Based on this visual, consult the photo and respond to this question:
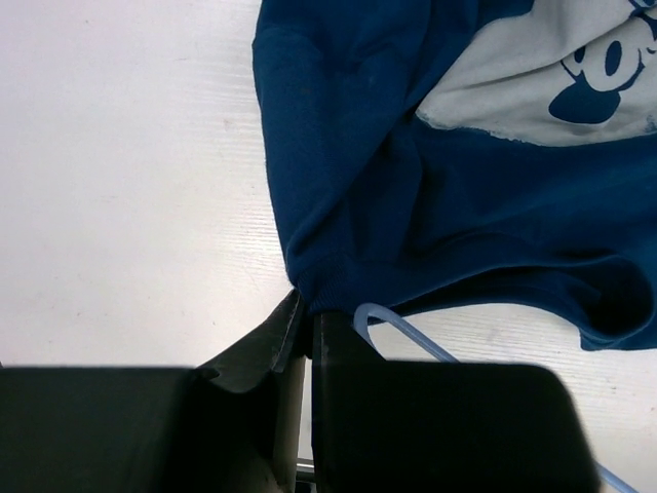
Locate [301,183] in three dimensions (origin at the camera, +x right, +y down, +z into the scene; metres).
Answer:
(-0.010, -0.030, 0.173)

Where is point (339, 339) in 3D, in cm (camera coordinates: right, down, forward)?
(0.4, 2.0, 9.5)

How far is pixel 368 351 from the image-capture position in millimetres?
87

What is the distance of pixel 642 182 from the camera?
0.730ft

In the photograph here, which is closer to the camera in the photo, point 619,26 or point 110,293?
point 619,26

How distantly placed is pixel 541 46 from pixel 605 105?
5.1cm

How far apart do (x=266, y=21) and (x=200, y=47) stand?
4.6 cm

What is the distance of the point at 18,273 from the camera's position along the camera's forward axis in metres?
0.306

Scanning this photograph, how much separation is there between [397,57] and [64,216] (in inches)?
9.62

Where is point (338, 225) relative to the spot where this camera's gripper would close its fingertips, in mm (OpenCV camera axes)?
(11, -28, 17)

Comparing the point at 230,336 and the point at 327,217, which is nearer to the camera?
the point at 327,217

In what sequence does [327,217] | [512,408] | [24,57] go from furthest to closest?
[24,57] → [327,217] → [512,408]

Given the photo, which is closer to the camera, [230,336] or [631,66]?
[631,66]

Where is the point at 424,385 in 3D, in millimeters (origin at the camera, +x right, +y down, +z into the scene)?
(8, 11, 33)

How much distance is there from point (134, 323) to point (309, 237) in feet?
0.716

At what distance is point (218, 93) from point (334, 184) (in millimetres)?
109

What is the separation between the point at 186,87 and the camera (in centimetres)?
23.2

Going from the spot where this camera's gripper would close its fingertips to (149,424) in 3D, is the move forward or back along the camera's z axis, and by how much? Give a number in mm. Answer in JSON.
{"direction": "back", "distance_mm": 114}

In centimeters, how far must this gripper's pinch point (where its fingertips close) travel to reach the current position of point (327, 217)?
3.7

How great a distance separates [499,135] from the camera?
22.4 centimetres

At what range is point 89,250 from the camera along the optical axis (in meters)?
0.289

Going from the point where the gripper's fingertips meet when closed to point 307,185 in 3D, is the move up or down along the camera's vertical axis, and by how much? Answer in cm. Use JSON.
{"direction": "up", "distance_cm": 4.6}

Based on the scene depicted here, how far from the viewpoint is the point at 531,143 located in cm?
22.5

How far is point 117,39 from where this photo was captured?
0.225 metres

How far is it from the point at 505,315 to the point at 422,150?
13.1cm

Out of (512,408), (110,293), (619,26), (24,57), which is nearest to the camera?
(512,408)

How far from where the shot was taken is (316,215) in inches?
6.44
